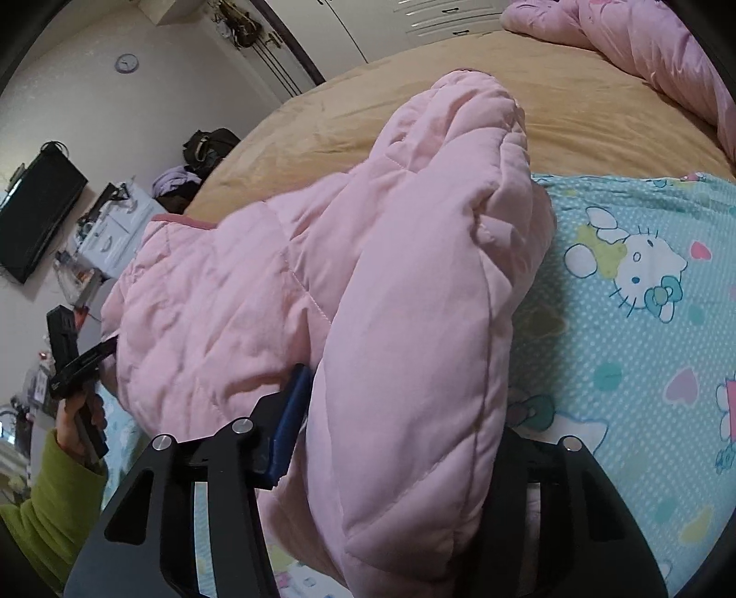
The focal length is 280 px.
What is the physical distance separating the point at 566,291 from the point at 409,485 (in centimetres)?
17.0

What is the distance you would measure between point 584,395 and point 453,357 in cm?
13.2

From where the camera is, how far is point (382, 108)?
477 mm

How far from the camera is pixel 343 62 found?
1615 mm

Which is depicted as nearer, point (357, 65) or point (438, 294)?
point (438, 294)

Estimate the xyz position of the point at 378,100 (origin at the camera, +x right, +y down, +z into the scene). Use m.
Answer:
(0.027, -0.463, 0.526)

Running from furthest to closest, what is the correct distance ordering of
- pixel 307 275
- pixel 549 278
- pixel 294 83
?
pixel 294 83, pixel 549 278, pixel 307 275

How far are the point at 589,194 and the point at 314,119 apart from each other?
0.73 metres

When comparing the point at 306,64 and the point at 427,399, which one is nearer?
the point at 427,399

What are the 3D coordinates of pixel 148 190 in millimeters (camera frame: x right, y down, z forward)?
(-1520, -783, 1409)

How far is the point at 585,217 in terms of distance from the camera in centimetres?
16.6

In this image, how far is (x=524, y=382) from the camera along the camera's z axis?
143mm

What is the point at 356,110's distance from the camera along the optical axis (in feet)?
1.78

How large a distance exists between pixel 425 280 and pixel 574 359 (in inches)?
5.33

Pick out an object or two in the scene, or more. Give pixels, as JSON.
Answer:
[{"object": "wall TV", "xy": [36, 215]}, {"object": "jacket", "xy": [275, 285]}]

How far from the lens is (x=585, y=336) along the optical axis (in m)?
0.14

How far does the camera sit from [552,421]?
123mm

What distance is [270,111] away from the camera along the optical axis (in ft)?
8.11
